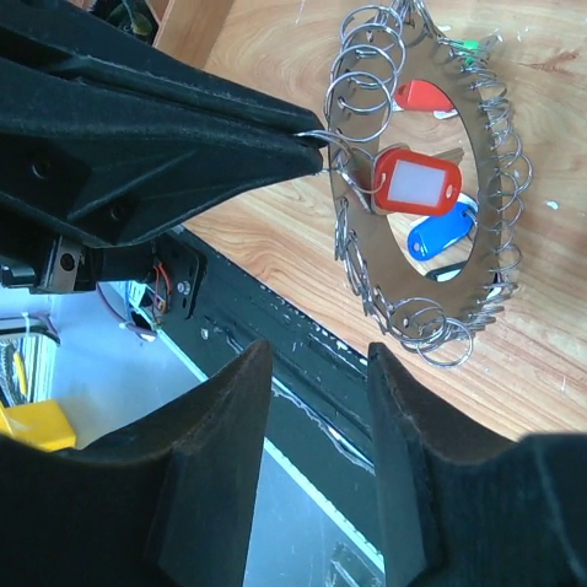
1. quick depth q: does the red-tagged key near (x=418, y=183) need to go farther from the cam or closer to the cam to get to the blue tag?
farther
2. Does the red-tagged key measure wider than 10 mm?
yes
